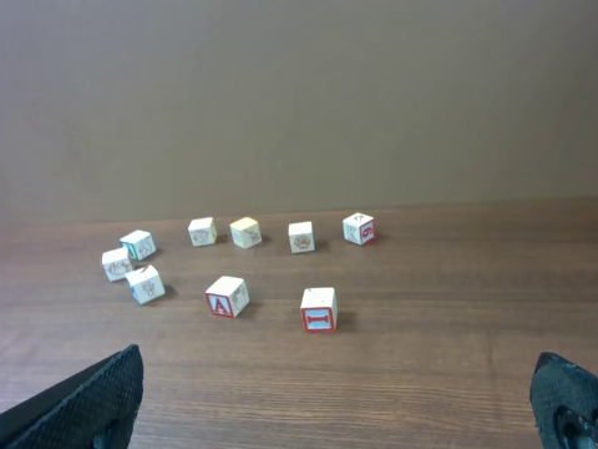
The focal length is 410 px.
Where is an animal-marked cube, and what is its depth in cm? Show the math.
Pixel: (226, 293)
Endpoints: (207, 296), (248, 296)
Size in the image = 248 - 207 = 41 px
Physical size ≈ 4.2 cm
Distance = focal length × physical size / size in the image = 410 × 4.2 / 41 = 42.0 cm
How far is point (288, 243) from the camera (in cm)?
55.0
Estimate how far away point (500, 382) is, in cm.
30.7
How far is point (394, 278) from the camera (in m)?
0.449
